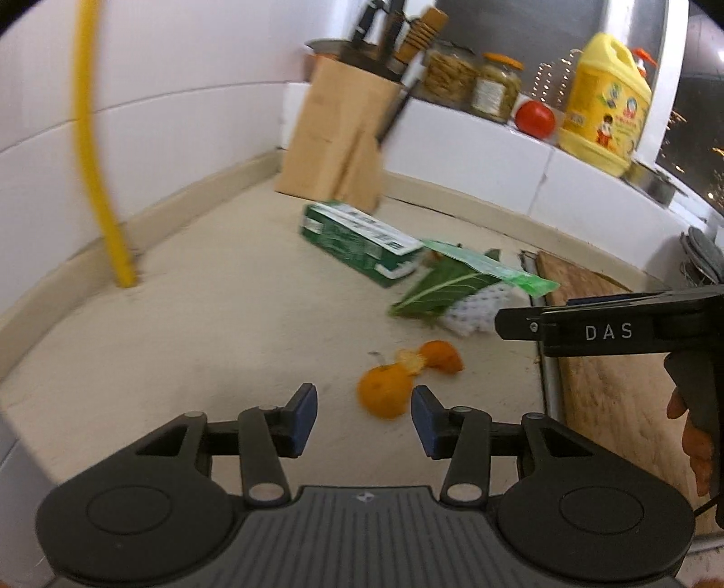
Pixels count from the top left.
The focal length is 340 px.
### Distance from camera: which is greater, pixel 283,274 or pixel 105,400?
Pixel 283,274

### Pixel 349,313 closer than 0.6m to the lens? Return a boolean.
True

### How far does the camera sit from pixel 301,339 (m)?
Approximately 0.267m

### So how far away from us is pixel 212,43 in this picture (m)?
Approximately 0.278m

### What's the z-distance of pixel 122,223 from the camera (m)?
Approximately 0.283m

### Distance, pixel 451,368 to pixel 349,313 (m)?
Approximately 0.102m

